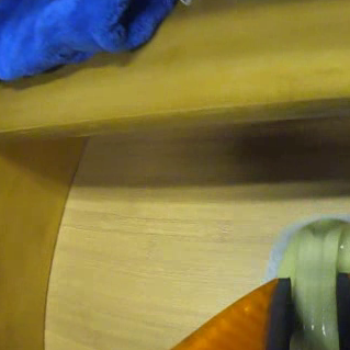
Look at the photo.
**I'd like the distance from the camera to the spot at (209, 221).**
About 0.284 metres

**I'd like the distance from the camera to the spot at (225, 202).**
About 0.285 metres

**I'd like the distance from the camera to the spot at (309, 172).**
About 0.264 metres

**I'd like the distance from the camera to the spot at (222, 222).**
About 0.278 metres

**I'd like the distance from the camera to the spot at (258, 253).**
About 0.251 metres

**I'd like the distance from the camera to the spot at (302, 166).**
About 0.270 metres

